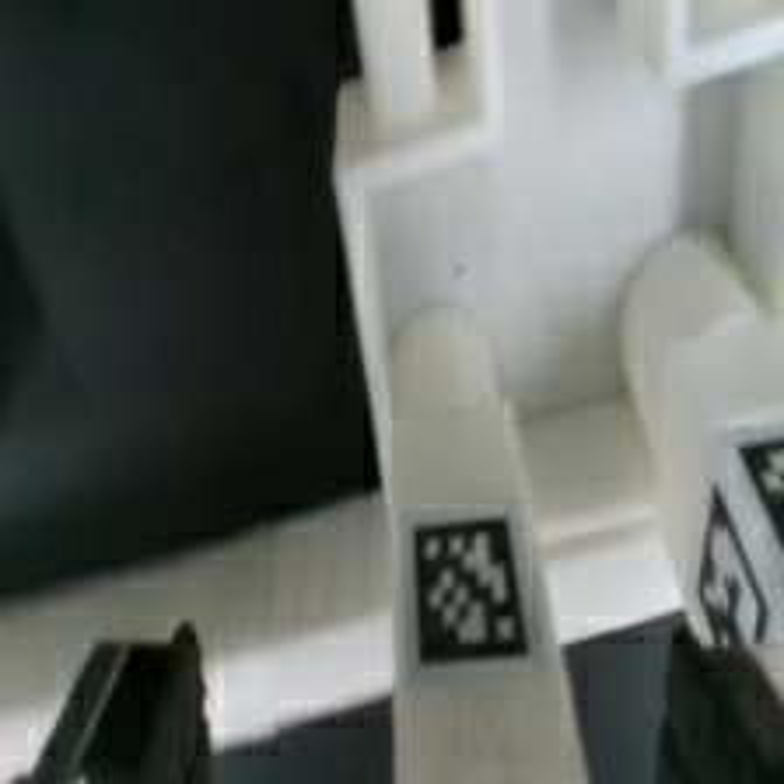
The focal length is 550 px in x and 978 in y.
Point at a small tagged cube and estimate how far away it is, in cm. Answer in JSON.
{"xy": [467, 582], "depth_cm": 11.5}
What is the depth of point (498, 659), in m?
0.11
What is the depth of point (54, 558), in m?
0.18
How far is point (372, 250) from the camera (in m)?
0.14
